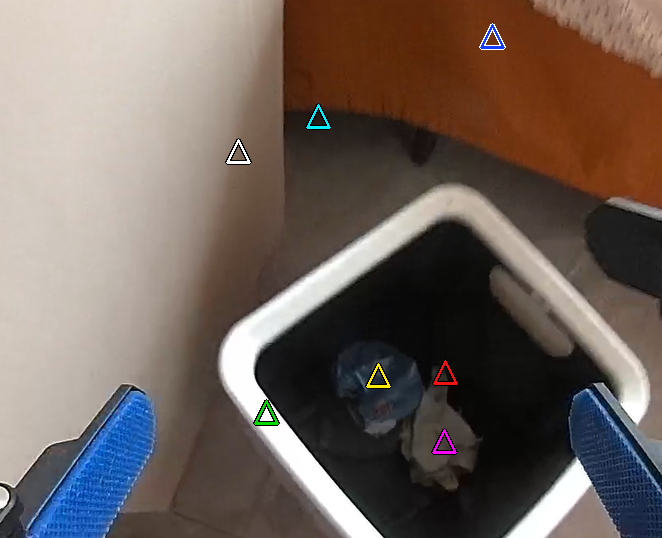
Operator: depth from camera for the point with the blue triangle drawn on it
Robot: about 42.4 cm
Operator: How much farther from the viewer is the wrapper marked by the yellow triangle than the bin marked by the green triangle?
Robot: about 19.5 cm
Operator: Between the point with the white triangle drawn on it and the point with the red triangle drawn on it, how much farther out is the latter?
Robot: about 15.1 cm
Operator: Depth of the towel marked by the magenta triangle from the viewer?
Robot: about 46.7 cm
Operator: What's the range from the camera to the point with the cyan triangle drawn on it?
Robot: about 73.8 cm
